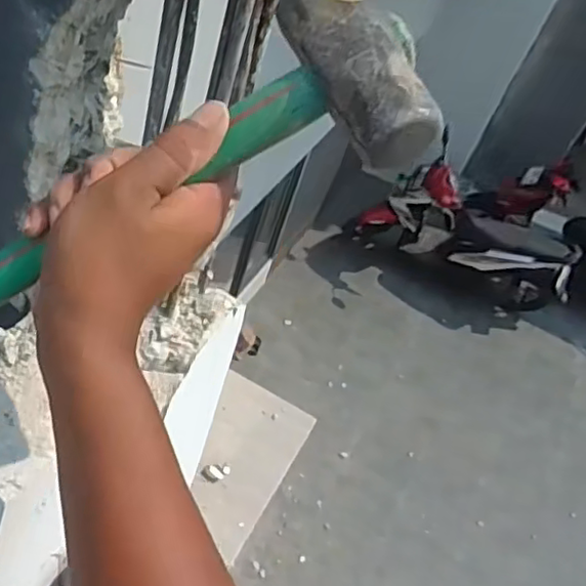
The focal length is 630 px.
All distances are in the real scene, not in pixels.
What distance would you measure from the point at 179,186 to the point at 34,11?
15.0 centimetres

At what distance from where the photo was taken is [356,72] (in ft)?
0.93

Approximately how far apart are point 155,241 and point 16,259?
0.269ft

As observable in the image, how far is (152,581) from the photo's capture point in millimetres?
272

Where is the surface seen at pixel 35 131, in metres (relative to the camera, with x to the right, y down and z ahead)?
(-0.167, -0.104, 0.387)

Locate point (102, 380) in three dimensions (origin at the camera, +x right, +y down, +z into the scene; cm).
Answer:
(-8.7, 4.0, 27.5)

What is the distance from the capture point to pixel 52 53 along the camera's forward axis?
0.35 meters

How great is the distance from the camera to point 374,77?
0.28 m

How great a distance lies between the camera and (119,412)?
278 mm

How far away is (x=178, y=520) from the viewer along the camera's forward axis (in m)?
0.29

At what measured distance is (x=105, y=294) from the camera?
267 mm

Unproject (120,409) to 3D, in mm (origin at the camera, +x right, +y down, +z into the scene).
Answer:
(-80, 54, 279)

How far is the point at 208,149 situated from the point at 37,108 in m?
0.16

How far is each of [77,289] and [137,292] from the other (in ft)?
0.09

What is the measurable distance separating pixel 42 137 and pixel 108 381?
0.20 m

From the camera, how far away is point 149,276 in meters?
0.28

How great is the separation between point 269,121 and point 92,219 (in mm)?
92

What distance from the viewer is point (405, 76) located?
0.28 meters
